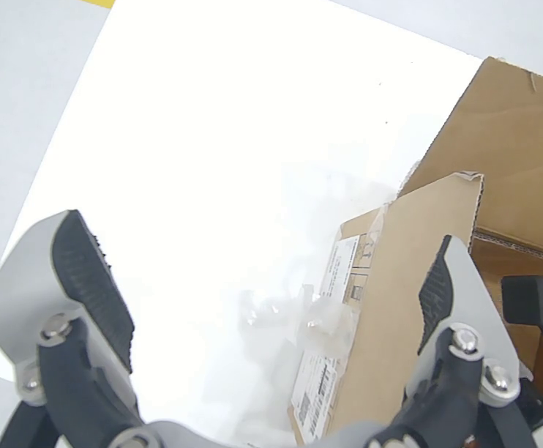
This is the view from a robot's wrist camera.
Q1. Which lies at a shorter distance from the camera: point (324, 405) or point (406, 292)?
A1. point (406, 292)

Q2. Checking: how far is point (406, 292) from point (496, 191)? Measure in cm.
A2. 12.0

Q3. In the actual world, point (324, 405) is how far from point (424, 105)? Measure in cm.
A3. 41.4

